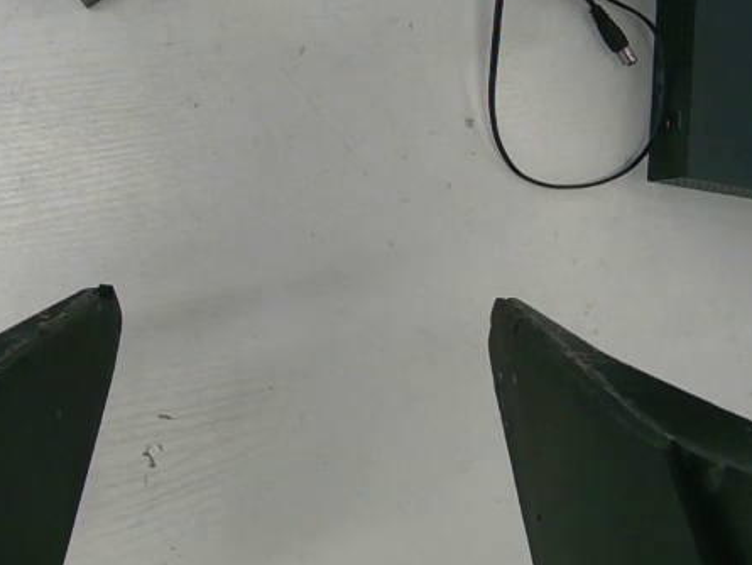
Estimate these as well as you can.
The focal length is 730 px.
gripper lateral delta to the black adapter block at pixel column 744, row 0 = 21.6 centimetres right
remaining stroke from the fingertips to the black adapter block at pixel column 744, row 0 = 24.3 centimetres
